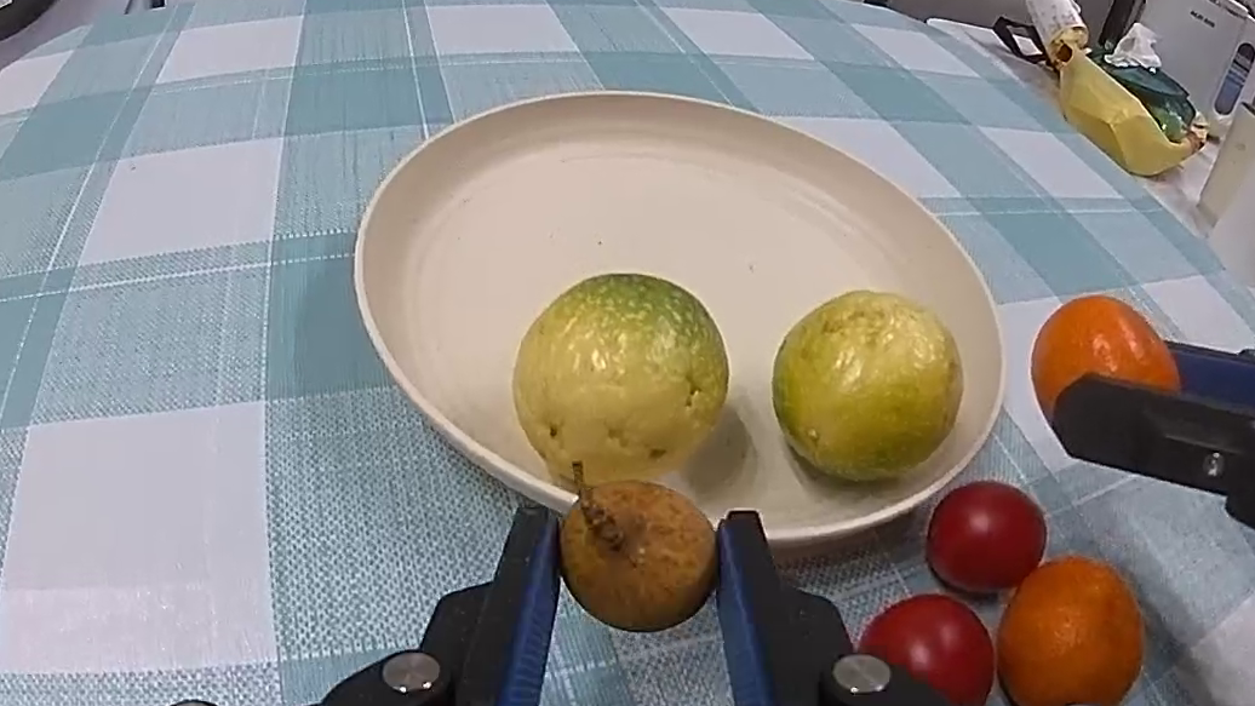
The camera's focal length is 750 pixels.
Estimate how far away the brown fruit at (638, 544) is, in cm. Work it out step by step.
Real size: about 2.4 cm
Edge pixels: (627, 631), (647, 481)
Apparent size = sqrt((647 - 627)^2 + (631 - 481)^2) = 151 px
Depth = focal length * real size / apparent size = 750 * 2.4 / 151 = 11.9 cm
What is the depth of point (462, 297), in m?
0.22
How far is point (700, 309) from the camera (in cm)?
16.7
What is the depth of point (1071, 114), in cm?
68.9
